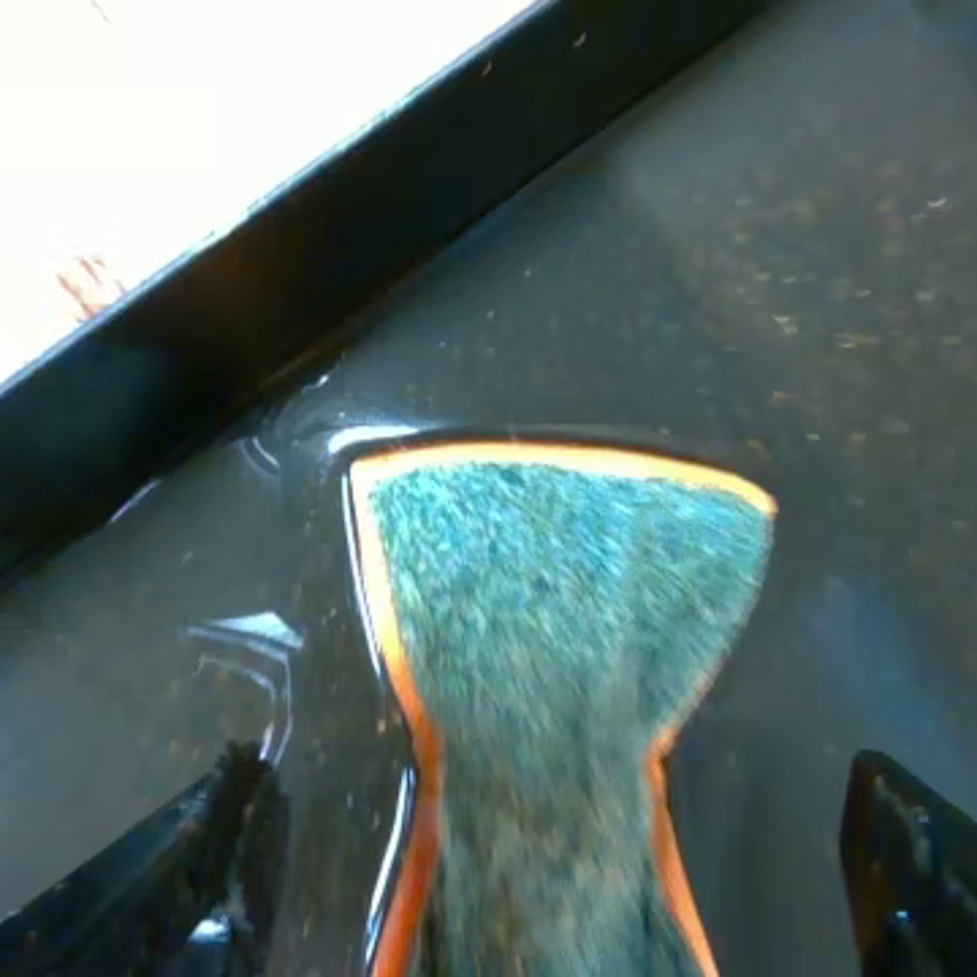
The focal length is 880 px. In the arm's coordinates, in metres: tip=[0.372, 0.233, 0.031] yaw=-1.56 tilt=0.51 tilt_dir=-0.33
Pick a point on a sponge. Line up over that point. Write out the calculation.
Sponge: pixel (557, 557)
Where the gripper would land: (545, 787)
Error right in the picture ≈ 0.001 m
Error up in the picture ≈ 0.026 m
Picture right, in the arm's axes = (cos(yaw), sin(yaw)) = (cos(-1.56), sin(-1.56)) = (0.011, -1.000)
Picture up, in the arm's axes = (-sin(yaw), cos(yaw)) = (1.000, 0.011)
Move = error right × picture right + error up × picture up = 0.001 × (0.011, -1.000) + 0.026 × (1.000, 0.011) = (0.026, -0.001) m
New position = tip + move = (0.372, 0.233) + (0.026, -0.001) = (0.398, 0.232) m
Distance to move = √(0.026² + (-0.001)²) = 0.026 m
Already lined up (within 0.02 m)? 0.026 ≥ 0.02, so no
